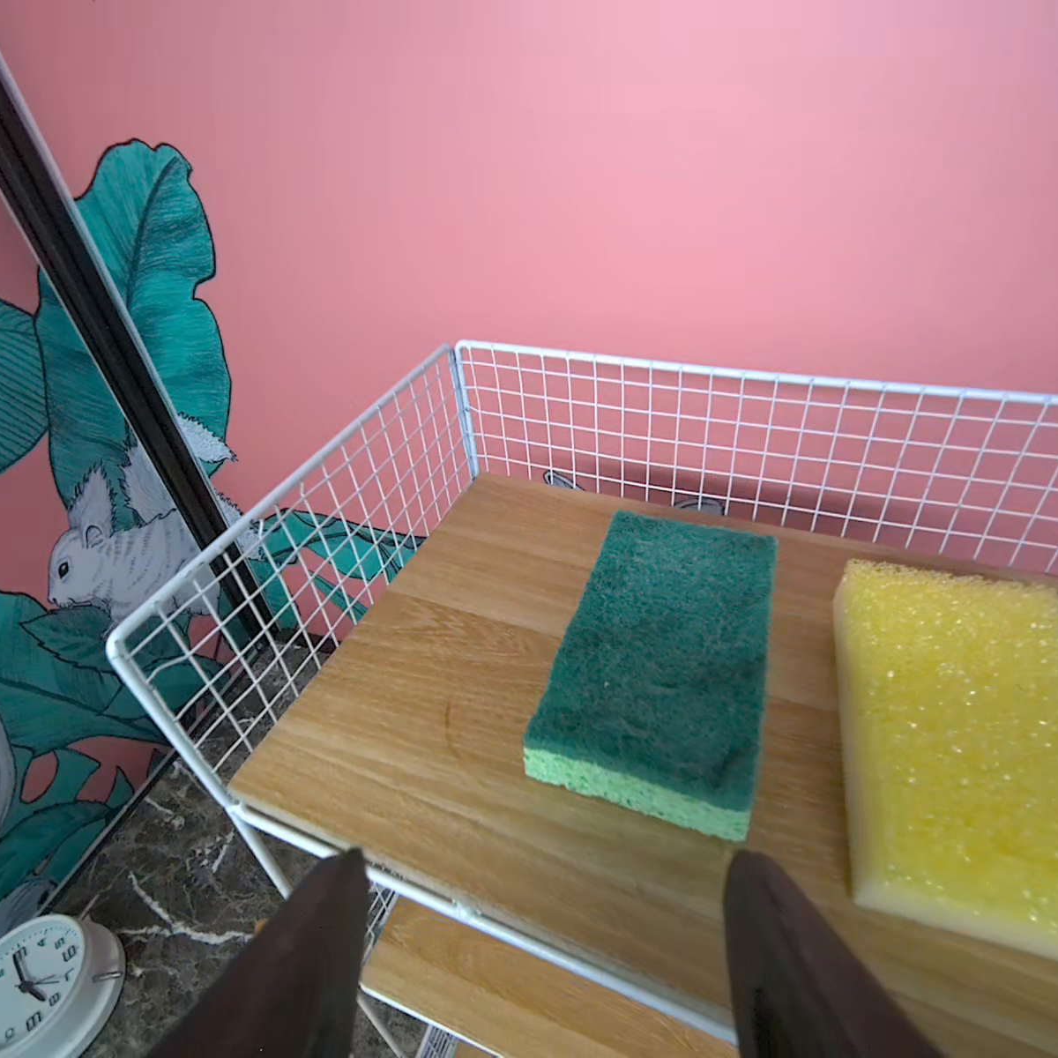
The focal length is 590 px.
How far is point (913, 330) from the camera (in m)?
0.405
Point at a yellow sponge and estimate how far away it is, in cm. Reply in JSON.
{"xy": [985, 770], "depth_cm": 16.3}
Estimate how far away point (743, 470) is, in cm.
50.3
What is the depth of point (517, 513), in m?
0.304
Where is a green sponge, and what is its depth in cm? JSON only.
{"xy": [663, 666], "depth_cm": 19.8}
